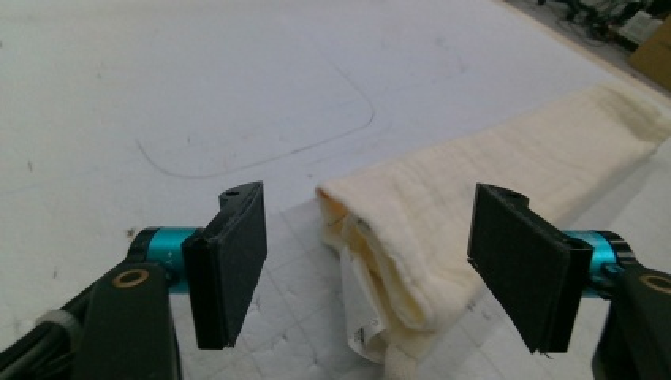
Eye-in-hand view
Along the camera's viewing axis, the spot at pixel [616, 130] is 26 centimeters out.
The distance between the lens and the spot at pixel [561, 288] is 7 centimeters.
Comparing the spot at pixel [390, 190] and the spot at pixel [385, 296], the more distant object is the spot at pixel [390, 190].
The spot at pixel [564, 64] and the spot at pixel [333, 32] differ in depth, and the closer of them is the spot at pixel [333, 32].
